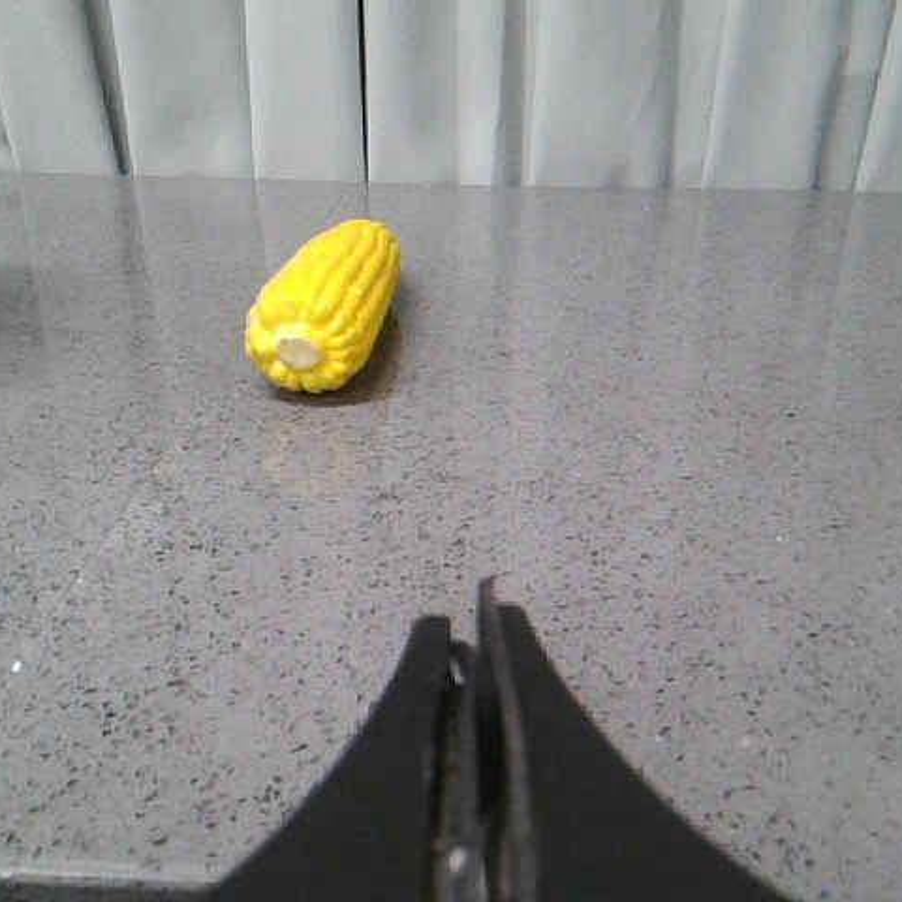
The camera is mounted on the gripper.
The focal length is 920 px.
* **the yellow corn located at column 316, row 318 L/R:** left
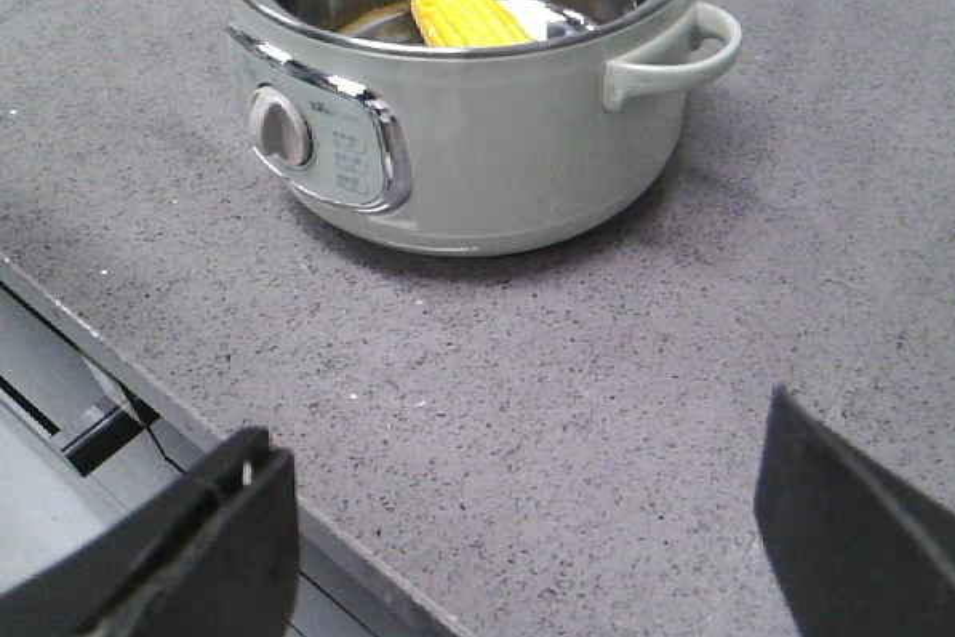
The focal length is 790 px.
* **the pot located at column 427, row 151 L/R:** left
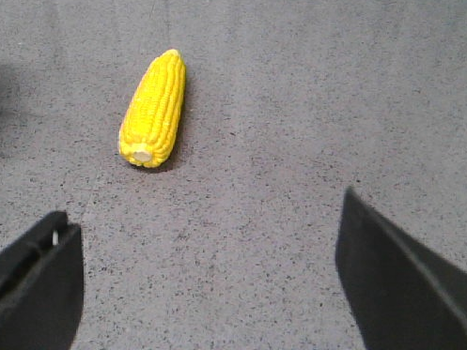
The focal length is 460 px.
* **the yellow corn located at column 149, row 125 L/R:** left
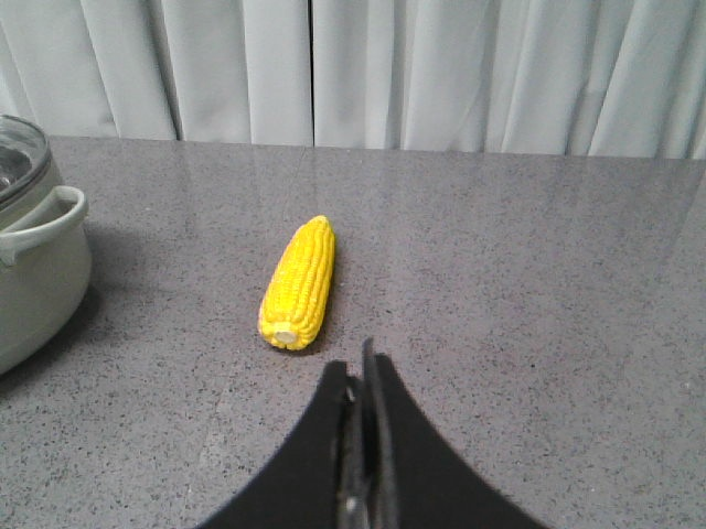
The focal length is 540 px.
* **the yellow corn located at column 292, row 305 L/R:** left
